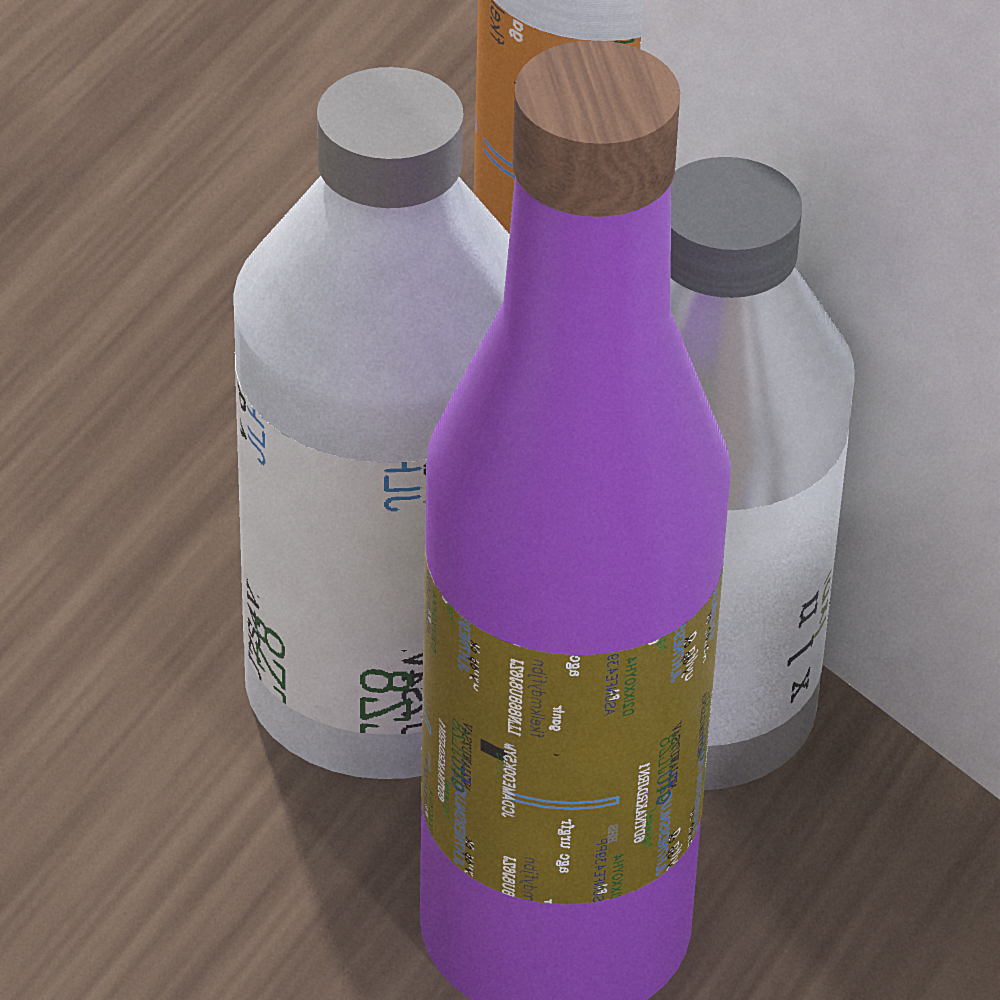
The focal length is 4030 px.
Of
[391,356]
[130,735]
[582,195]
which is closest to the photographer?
[582,195]

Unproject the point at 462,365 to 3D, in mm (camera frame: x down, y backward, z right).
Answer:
(-28, -839, -8)

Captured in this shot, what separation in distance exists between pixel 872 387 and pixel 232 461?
0.185 metres

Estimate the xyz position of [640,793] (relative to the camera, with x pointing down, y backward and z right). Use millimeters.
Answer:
(60, -822, 29)

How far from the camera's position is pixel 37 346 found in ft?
3.348

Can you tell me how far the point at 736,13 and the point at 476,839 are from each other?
0.183m

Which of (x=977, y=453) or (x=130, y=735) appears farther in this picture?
(x=130, y=735)

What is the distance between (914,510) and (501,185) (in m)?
0.160

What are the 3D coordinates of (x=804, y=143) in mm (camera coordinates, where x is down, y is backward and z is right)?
(-76, -858, 65)

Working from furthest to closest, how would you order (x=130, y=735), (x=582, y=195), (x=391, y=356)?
(x=130, y=735)
(x=391, y=356)
(x=582, y=195)

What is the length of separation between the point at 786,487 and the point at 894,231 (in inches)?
2.31

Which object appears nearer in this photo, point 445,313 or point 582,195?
point 582,195

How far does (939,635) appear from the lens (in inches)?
35.64

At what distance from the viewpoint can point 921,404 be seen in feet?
2.854

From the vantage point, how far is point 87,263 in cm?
104.4

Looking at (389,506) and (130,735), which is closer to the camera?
(389,506)

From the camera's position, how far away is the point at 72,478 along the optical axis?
0.986 m

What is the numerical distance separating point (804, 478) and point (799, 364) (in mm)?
27

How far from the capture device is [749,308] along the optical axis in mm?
838

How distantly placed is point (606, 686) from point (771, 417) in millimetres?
82

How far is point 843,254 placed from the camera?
2.841ft

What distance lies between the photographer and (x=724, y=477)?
0.788 meters

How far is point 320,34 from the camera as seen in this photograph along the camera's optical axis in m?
1.116
